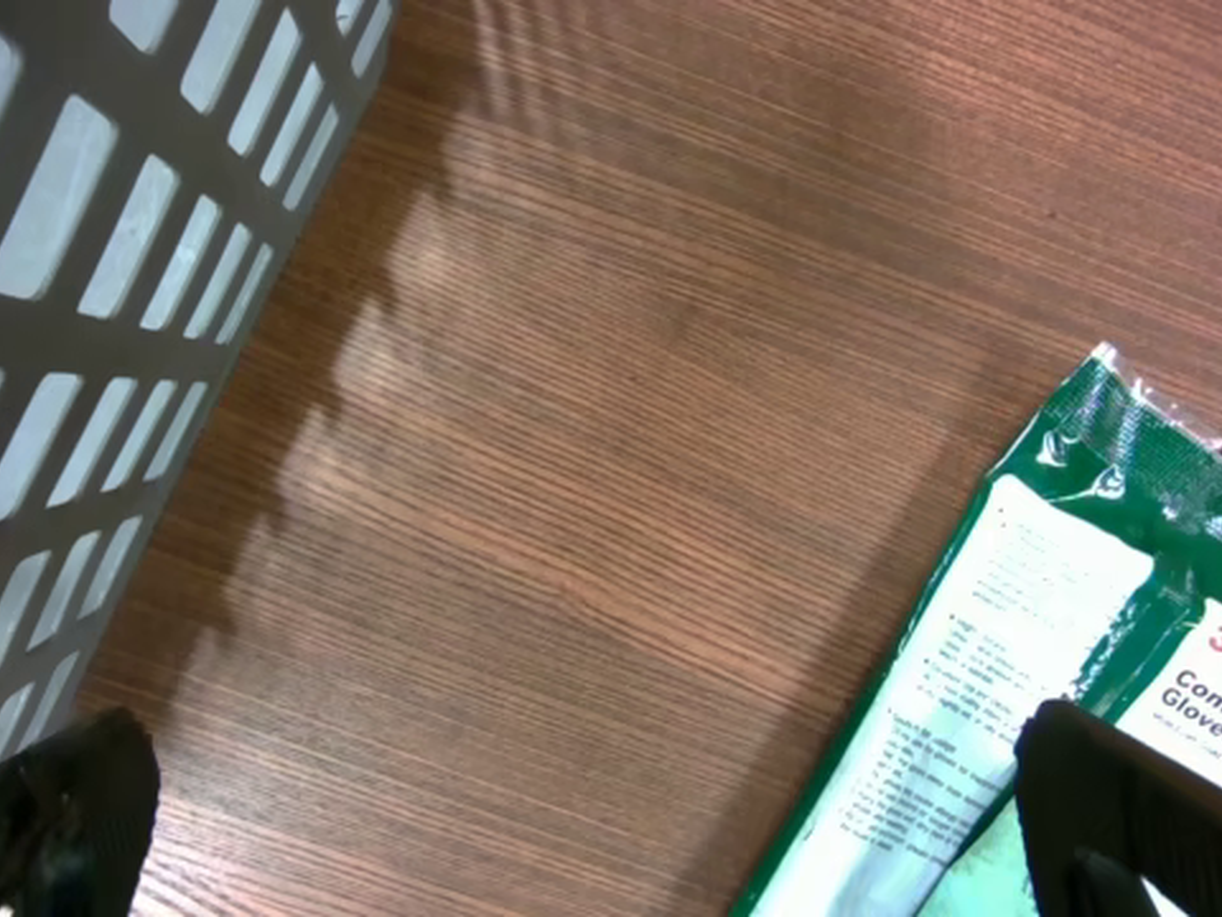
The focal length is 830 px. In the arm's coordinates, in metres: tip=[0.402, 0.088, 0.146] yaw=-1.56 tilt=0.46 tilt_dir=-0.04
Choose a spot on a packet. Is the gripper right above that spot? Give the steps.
Packet: at (1141, 589)
Spot straight below the gripper: (571, 574)
Offset right in the image ≈ 0.170 m
Offset up in the image ≈ -0.002 m
Image right, in the arm's axes = (cos(yaw), sin(yaw)) = (cos(-1.56), sin(-1.56)) = (0.011, -1.000)
Image up, in the arm's axes = (-sin(yaw), cos(yaw)) = (1.000, 0.011)
Move = offset right × image right + offset up × image up = 0.170 × (0.011, -1.000) + (-0.002) × (1.000, 0.011) = (0.000, -0.170) m
Goal = tip + move = (0.402, 0.088) + (0.000, -0.170) = (0.402, -0.082) m
Length of the move = √(0.000² + (-0.170)²) = 0.170 m
Lined up (within 0.02 m)? 0.170 ≥ 0.02, so no
